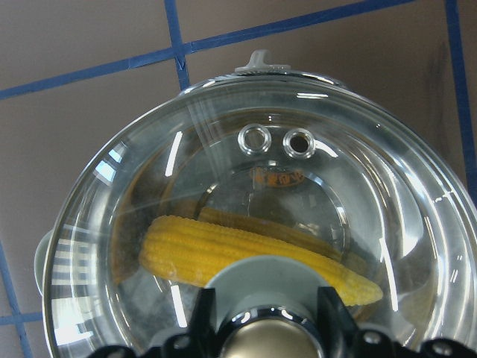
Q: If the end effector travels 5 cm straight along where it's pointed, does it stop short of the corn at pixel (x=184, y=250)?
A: yes
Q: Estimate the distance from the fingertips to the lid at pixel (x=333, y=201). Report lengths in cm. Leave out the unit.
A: 12.8
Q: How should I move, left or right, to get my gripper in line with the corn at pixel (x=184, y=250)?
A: left
